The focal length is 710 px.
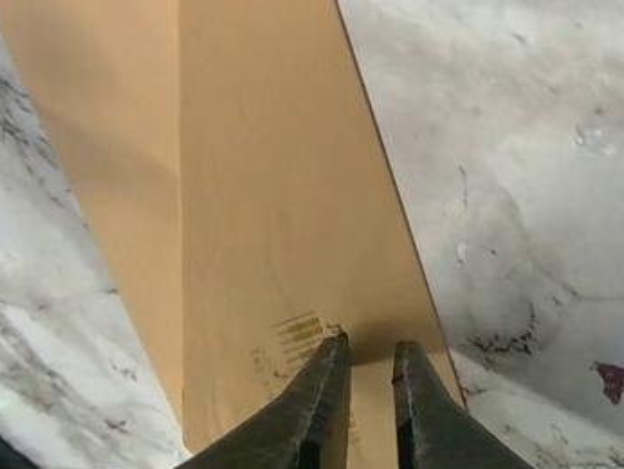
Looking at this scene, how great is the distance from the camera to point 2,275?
282 millimetres

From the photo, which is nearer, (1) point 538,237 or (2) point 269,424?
(2) point 269,424

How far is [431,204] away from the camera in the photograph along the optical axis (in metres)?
0.14

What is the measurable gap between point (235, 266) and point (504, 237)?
3.03 inches

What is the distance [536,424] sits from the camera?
0.15 metres

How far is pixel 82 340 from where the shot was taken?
26.3 centimetres

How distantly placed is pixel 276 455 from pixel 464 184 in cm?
7.0

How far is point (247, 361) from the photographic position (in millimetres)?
198

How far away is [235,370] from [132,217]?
2.06 inches

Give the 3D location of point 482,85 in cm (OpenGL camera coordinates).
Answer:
(3.1, 2.7, -12.6)

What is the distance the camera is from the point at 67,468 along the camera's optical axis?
0.33m

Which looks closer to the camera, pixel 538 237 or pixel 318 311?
pixel 538 237

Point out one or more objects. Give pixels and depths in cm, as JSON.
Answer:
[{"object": "letter", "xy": [91, 80], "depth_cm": 19.5}, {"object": "envelope", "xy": [271, 132], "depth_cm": 16.0}]

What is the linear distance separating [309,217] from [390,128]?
1.25 inches

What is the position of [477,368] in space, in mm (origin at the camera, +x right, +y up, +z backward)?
(36, -30, -152)

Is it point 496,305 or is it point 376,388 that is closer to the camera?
point 496,305

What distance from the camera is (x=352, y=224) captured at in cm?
15.6

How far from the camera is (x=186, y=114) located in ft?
0.58
